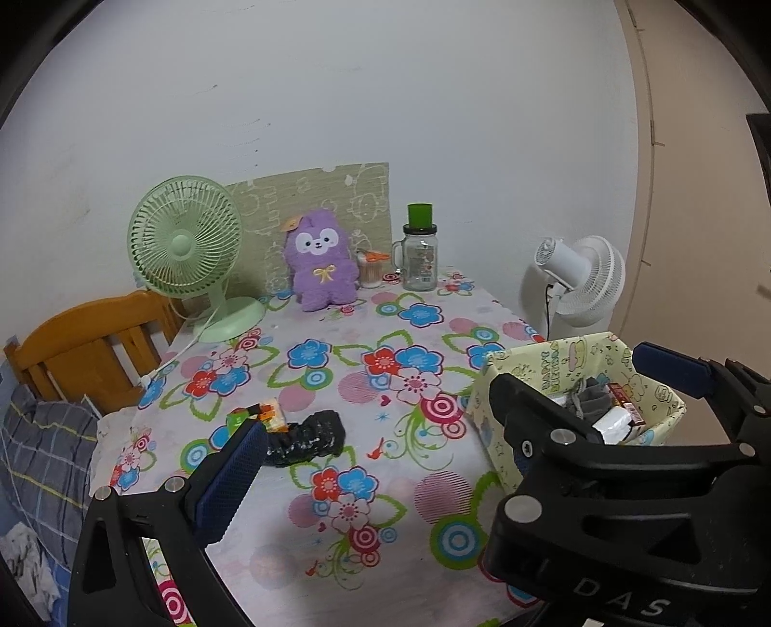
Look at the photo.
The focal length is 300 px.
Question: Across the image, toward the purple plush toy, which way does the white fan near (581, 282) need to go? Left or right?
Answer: left

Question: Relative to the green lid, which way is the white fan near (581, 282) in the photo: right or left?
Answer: right

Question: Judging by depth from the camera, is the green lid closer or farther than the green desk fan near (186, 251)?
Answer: farther

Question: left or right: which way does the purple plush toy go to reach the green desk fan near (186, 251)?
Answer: left

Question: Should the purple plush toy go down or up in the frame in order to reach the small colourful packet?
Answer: down

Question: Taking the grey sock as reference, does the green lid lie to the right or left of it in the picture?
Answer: left

